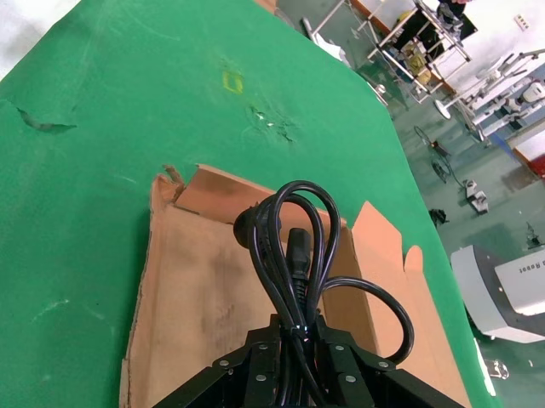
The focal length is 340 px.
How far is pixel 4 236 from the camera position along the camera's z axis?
209 millimetres

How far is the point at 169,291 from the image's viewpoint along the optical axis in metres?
0.25

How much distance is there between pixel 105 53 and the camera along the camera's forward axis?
0.34m

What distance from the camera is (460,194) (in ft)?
11.37

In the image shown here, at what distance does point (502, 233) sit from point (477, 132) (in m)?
2.13

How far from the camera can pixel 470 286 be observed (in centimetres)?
195.5

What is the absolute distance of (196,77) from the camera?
0.42 m

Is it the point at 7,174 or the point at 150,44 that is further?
the point at 150,44

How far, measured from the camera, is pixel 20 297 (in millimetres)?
199

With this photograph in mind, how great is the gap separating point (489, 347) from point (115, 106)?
8.562 ft

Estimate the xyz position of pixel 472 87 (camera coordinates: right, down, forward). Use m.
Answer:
(2.978, -1.780, 4.971)

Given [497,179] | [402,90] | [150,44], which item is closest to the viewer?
[150,44]

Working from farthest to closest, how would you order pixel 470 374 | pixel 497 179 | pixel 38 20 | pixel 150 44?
pixel 497 179
pixel 470 374
pixel 150 44
pixel 38 20

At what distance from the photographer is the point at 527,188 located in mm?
5447

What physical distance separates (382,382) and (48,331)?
197 millimetres

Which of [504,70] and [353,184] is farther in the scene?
[504,70]

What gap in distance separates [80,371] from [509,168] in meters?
6.66

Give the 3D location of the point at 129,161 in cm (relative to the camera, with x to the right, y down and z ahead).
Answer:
(-12.9, -4.0, 29.6)

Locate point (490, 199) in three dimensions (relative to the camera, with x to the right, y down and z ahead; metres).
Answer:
(2.624, -0.081, 4.004)

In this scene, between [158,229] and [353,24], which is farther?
[353,24]

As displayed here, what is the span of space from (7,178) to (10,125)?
0.04 meters

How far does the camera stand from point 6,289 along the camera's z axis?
19.7 cm

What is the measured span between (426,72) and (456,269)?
3.10m
